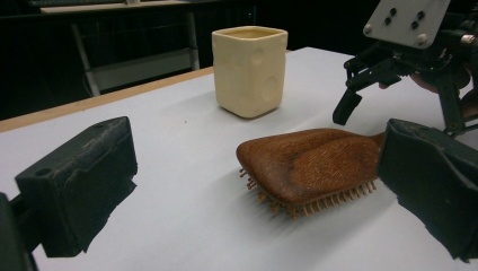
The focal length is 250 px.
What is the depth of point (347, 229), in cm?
19.4
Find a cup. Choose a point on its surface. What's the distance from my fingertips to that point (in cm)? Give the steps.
Where the fingertips would meet: at (249, 125), depth ≈ 10.8 cm
Cup: at (249, 70), depth ≈ 30.1 cm
Forward = object depth − fingertip depth = 30.1 − 10.8 = 19.3 cm
Right of the fingertips ≈ 0.8 cm
Down from the fingertips ≈ -7.5 cm
Distance = √(forward² + right² + down²) = √(19.3² + 0.8² + (-7.5)²) = 20.7 cm
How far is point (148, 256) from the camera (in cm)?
17.6
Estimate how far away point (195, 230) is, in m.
0.194
